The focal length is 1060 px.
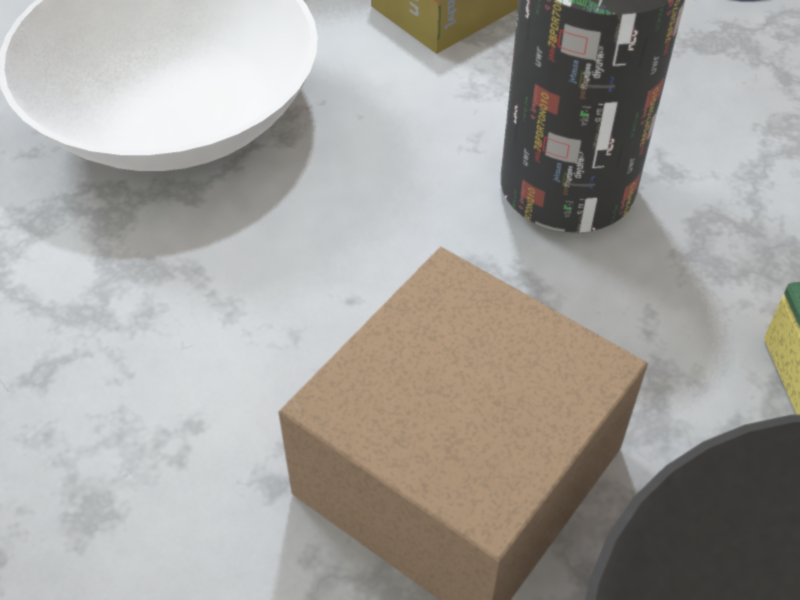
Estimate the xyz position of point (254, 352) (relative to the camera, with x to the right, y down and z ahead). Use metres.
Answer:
(-0.061, 0.022, 0.449)

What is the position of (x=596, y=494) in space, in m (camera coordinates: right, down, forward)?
(0.075, 0.074, 0.408)

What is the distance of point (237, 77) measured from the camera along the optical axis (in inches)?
21.75

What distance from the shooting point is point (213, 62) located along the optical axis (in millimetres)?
560

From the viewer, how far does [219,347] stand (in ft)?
1.478

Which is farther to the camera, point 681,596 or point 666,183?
point 666,183

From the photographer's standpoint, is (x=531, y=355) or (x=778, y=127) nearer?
(x=531, y=355)

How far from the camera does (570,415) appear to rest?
35.9cm

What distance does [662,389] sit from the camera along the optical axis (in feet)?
1.436

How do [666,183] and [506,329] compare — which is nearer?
[506,329]

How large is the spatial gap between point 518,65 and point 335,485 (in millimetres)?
189

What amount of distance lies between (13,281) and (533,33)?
0.250 metres

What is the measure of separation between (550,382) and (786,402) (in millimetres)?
125

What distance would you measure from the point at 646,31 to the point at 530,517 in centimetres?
18.8

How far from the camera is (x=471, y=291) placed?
0.393 metres

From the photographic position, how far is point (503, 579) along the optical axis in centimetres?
34.8

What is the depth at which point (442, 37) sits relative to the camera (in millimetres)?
565

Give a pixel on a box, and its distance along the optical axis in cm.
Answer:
[460,429], 35.6 cm
